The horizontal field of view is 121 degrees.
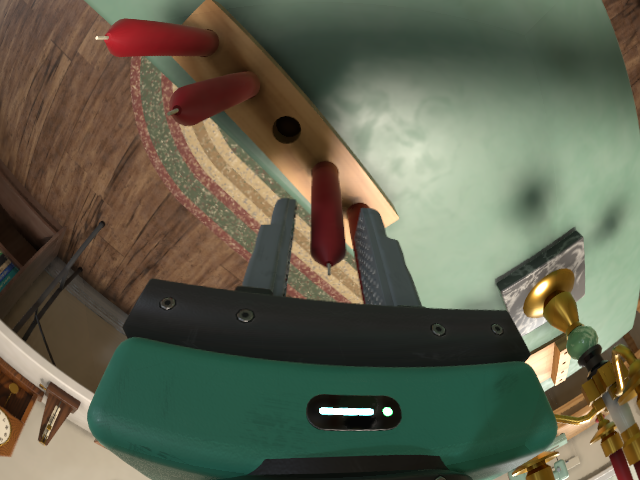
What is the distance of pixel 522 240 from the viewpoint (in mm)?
293

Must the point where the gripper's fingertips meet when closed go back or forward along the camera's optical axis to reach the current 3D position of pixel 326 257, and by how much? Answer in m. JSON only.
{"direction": "back", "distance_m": 0.030}

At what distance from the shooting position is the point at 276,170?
25.4cm

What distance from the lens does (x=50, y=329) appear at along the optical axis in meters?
1.08

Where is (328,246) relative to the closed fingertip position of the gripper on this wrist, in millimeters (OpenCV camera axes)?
(0, 14, -28)

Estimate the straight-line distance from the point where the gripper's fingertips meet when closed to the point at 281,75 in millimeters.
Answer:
109

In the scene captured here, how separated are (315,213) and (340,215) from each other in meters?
0.01

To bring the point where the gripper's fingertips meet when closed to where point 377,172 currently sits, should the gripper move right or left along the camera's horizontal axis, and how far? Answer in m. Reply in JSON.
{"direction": "right", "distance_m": 0.046}

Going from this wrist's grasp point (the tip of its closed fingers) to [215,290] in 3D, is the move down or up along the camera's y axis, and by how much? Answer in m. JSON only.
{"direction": "down", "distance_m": 0.025}

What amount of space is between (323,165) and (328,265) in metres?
0.11

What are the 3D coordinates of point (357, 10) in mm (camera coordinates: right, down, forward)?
(28, -172, 181)

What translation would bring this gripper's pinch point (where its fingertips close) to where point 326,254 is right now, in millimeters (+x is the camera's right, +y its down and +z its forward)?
(-1, 18, -30)

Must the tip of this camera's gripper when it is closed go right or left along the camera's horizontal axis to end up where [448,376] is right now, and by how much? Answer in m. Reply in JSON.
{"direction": "right", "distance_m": 0.026}

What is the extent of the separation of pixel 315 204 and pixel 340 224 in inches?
0.99

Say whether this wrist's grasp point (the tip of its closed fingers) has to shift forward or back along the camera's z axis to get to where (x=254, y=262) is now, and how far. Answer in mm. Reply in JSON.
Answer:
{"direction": "back", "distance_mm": 56}

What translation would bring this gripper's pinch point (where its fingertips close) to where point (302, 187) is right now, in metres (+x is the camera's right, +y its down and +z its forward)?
(-0.017, -0.030, 0.071)

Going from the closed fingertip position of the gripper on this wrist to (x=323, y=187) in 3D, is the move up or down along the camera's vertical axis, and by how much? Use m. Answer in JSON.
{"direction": "up", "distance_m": 0.021}

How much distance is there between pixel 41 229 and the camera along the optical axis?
110.7 centimetres

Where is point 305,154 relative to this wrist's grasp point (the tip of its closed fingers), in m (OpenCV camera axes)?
(-0.014, -0.053, 0.056)

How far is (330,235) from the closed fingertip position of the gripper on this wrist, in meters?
0.03
